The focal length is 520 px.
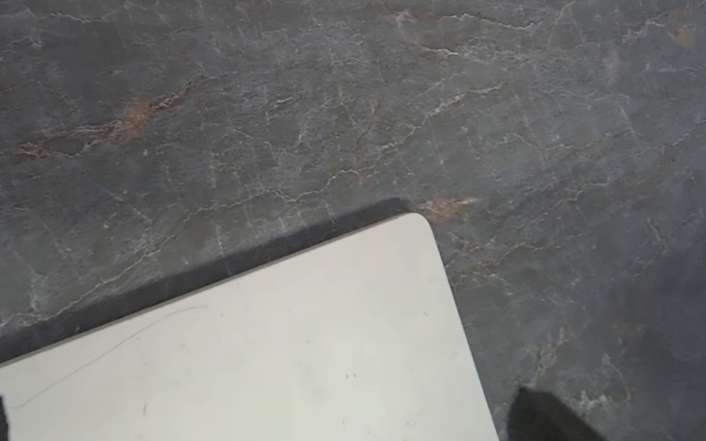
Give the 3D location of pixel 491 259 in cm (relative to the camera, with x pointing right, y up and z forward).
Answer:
(6.9, -1.6, 30.4)

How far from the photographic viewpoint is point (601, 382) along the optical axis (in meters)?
0.332

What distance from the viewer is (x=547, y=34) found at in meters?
0.340

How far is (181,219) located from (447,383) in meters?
0.143

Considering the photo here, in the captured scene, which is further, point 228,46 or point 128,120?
point 228,46

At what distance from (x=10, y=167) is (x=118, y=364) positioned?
87mm

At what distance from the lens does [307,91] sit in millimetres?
258

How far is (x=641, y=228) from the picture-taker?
1.181 ft

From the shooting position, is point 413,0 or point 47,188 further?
point 413,0

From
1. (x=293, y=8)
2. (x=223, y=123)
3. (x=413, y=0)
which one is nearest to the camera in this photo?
(x=223, y=123)

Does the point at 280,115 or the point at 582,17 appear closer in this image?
the point at 280,115

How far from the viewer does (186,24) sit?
0.228m

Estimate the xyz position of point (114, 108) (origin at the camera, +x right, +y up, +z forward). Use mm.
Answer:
(-106, 46, 211)

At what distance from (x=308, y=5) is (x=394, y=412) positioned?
18.8 centimetres

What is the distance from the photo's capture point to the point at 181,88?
22.6 centimetres

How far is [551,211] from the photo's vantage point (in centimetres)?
32.7

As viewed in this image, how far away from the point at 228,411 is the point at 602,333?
0.220 m

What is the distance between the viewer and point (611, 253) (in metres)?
0.347

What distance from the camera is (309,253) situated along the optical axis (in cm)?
24.2

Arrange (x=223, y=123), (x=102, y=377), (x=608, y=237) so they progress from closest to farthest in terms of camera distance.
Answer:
(x=102, y=377) → (x=223, y=123) → (x=608, y=237)

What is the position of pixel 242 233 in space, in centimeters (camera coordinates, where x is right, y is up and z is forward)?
(-5.2, -0.5, 23.7)

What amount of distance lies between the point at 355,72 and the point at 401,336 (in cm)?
12.4

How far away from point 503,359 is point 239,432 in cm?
14.6
